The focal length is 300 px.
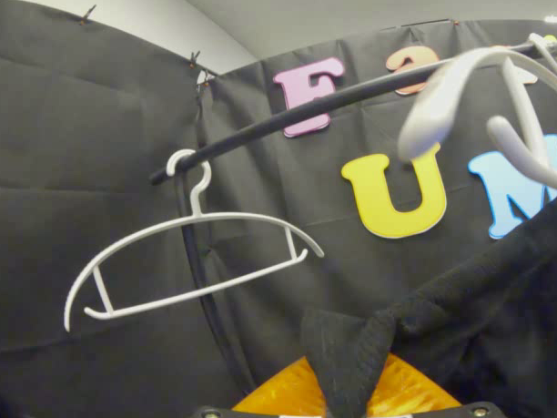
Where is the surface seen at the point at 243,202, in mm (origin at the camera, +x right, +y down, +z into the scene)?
(-131, -26, 1072)

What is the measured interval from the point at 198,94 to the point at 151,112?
33.8 cm

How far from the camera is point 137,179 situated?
86.3 centimetres

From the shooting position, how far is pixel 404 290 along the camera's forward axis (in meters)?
0.810

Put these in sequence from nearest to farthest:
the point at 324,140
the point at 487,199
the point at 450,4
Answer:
the point at 487,199, the point at 324,140, the point at 450,4

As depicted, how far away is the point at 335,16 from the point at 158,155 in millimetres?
2119

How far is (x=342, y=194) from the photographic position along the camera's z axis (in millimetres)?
939

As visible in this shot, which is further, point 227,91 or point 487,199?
point 227,91

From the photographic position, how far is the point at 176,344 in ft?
2.618

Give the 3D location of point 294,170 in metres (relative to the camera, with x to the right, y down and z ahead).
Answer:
(0.054, -0.153, 1.019)

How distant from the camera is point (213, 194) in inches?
44.09

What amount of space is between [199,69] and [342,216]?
1.105 metres

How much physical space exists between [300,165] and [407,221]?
0.428 metres

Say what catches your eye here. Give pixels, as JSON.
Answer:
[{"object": "tilted white hanger", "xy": [528, 120]}, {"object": "black ribbed-knit garment", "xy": [534, 321]}, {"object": "curved black rail", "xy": [307, 107]}, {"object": "thin white hanger", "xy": [188, 258]}]

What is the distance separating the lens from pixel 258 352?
0.994m

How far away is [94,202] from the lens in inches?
27.73

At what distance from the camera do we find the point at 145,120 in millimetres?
939

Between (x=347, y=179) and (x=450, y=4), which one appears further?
(x=450, y=4)
